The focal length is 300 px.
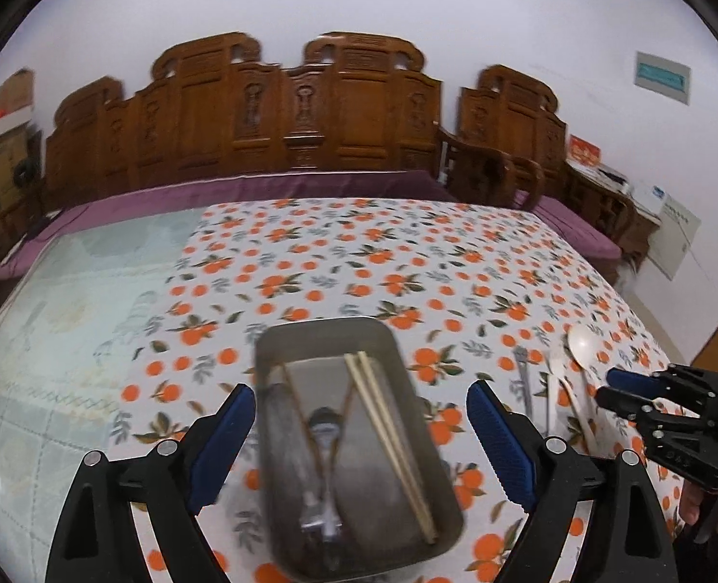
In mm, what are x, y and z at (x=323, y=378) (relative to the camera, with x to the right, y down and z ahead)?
(-35, 83, 275)

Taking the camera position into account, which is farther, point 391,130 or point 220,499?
point 391,130

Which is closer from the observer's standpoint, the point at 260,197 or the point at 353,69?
the point at 260,197

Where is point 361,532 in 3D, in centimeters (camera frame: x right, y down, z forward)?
(0.1, 17.8, 16.5)

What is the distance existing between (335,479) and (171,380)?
19.1cm

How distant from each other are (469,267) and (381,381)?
0.270 metres

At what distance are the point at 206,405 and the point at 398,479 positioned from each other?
0.184m

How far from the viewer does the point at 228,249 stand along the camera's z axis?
0.445 meters

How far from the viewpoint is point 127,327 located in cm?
30.0

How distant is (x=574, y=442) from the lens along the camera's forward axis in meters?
0.221

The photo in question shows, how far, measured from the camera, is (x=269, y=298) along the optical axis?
0.361m

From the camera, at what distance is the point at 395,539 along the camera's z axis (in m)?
0.162

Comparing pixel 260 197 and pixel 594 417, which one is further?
pixel 260 197

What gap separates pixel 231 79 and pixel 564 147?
67.51 inches

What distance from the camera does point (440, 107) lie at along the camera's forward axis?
111.4 cm

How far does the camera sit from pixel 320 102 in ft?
3.428

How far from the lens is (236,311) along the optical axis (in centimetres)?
33.8
